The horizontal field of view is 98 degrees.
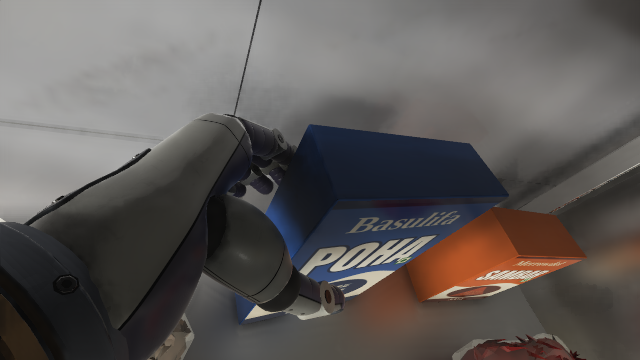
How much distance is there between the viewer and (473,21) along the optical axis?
20.4 cm

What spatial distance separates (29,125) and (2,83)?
0.04 metres

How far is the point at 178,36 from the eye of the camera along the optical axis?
0.17m

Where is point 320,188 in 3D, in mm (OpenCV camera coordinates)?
(0, 4, 139)

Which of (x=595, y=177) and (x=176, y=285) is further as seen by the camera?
(x=595, y=177)

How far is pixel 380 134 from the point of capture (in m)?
0.17

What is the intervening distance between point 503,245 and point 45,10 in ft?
1.32

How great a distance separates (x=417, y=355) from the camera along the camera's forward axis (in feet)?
1.14

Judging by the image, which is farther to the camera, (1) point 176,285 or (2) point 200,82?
(2) point 200,82

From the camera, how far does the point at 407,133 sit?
290 millimetres

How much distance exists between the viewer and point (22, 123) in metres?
0.19

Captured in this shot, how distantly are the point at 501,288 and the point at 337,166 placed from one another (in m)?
0.40

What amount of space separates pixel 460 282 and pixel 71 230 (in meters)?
0.37

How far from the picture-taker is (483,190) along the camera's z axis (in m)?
0.18

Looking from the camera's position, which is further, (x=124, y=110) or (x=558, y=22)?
(x=558, y=22)

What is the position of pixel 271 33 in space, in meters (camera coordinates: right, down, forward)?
(-0.031, -0.093, 0.179)

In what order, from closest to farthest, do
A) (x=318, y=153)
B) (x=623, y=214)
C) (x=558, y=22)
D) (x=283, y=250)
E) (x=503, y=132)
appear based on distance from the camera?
(x=283, y=250), (x=318, y=153), (x=558, y=22), (x=503, y=132), (x=623, y=214)

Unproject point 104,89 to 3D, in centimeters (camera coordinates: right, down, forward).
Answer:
(-14.2, -5.9, 18.5)

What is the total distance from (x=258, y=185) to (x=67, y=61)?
0.446 ft

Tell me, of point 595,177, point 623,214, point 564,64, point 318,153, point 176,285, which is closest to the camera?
point 176,285

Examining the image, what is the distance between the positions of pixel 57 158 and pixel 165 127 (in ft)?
0.29

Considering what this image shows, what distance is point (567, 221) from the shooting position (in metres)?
0.50

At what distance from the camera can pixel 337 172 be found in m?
0.14
